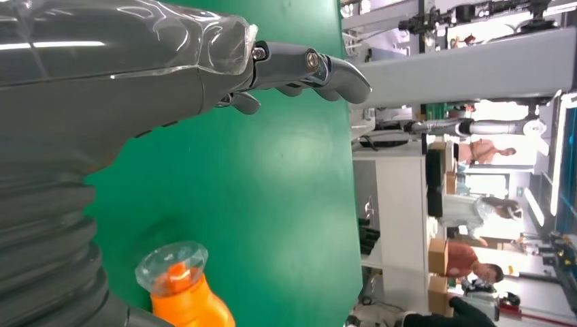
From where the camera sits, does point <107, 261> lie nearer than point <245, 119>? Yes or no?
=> yes
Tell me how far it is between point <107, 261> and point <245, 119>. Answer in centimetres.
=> approximately 23 centimetres
